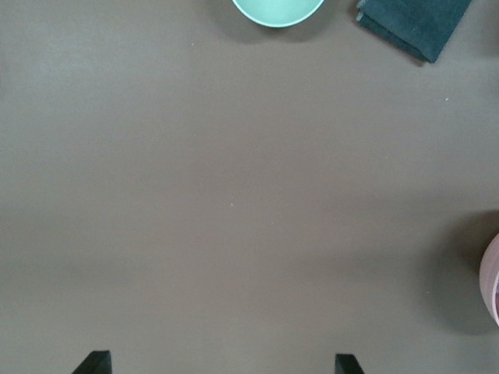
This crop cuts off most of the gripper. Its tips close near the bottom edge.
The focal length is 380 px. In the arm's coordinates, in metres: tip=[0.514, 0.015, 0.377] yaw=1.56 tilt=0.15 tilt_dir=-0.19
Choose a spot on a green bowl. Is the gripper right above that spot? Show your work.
Green bowl: pixel (270, 7)
Where the gripper would land: (248, 196)
Offset right in the image ≈ 0.030 m
Offset up in the image ≈ 0.233 m
Image right, in the arm's axes = (cos(yaw), sin(yaw)) = (cos(1.56), sin(1.56)) = (0.011, 1.000)
Image up, in the arm's axes = (-sin(yaw), cos(yaw)) = (-1.000, 0.011)
Move = offset right · image right + offset up · image up = 0.030 · (0.011, 1.000) + 0.233 · (-1.000, 0.011) = (-0.233, 0.033) m
New position = tip + move = (0.514, 0.015) + (-0.233, 0.033) = (0.281, 0.048) m
Length of the move = √((-0.233)² + 0.033²) = 0.235 m
Lined up (within 0.02 m)? 0.235 ≥ 0.02, so no
